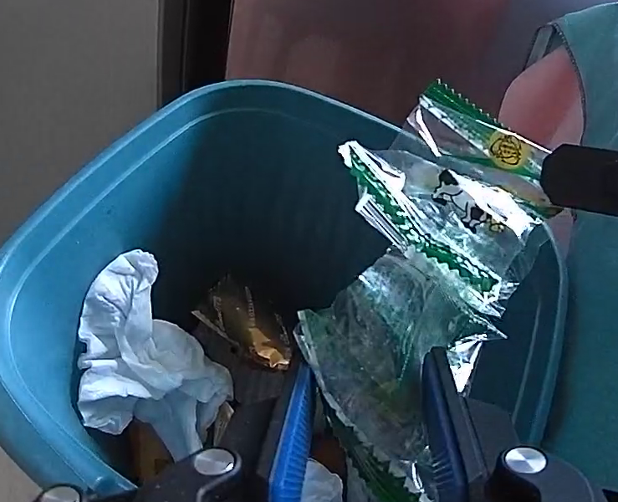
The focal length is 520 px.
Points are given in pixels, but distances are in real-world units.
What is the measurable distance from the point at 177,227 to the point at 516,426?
17.9 centimetres

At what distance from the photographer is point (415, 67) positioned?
1.798ft

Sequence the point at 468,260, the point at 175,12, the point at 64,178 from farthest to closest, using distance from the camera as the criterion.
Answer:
the point at 64,178 > the point at 175,12 > the point at 468,260

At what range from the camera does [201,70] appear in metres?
0.596

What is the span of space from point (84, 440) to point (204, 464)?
16.6 centimetres

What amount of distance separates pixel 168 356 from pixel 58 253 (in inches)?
3.31

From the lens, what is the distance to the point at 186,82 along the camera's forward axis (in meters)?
0.568

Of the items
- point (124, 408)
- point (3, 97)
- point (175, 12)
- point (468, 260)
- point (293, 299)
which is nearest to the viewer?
point (468, 260)

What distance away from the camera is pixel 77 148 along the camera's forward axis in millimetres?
577

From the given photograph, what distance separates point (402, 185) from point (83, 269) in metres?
0.139

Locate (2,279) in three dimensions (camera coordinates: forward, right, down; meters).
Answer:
(0.149, -0.103, 0.010)

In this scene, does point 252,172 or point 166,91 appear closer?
point 252,172

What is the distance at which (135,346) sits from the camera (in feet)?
0.749

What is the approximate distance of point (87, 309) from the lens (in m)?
0.208

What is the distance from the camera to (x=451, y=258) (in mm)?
121

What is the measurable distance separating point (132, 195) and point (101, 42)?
34.1 cm

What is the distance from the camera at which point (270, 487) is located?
7.6 centimetres

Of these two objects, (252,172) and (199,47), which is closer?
(252,172)

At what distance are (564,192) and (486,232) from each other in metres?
0.032

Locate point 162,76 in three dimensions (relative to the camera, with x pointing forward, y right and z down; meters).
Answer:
(0.500, -0.155, -0.179)

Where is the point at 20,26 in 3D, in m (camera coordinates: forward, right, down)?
(0.450, -0.315, -0.232)

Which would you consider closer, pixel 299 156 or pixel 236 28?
pixel 299 156

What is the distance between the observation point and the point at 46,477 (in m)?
0.113
